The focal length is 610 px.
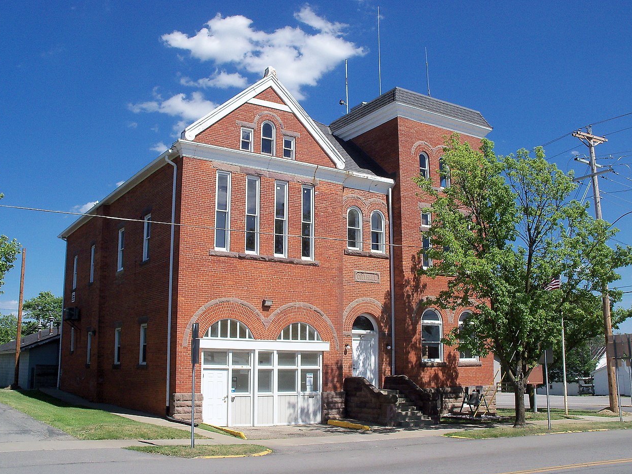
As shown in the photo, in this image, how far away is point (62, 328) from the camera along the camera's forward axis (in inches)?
1282

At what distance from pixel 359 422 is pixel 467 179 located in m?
9.09

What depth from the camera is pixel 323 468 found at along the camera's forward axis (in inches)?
467

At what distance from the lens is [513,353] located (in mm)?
20635

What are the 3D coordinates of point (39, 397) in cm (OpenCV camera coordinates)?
(-1219, 705, 2697)

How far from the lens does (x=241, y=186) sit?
2101 cm

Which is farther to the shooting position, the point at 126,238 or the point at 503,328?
the point at 126,238

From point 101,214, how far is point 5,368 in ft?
64.1

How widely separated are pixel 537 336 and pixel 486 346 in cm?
176

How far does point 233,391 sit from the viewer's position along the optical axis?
19802mm

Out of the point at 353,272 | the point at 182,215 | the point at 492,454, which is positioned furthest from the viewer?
the point at 353,272

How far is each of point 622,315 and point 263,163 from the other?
701 inches

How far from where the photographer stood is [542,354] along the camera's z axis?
20.7 meters

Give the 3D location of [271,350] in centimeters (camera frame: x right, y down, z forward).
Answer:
(-149, 383, 2064)

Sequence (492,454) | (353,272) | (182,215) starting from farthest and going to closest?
(353,272)
(182,215)
(492,454)

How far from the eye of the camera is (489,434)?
1844cm

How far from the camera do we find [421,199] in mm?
25538

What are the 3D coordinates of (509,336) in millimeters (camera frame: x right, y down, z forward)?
(6434, 3297, 20367)

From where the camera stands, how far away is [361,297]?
23586mm

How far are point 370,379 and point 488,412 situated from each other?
5.17 metres

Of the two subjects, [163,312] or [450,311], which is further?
[450,311]

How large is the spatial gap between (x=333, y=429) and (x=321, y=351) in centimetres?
291

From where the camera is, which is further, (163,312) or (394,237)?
(394,237)
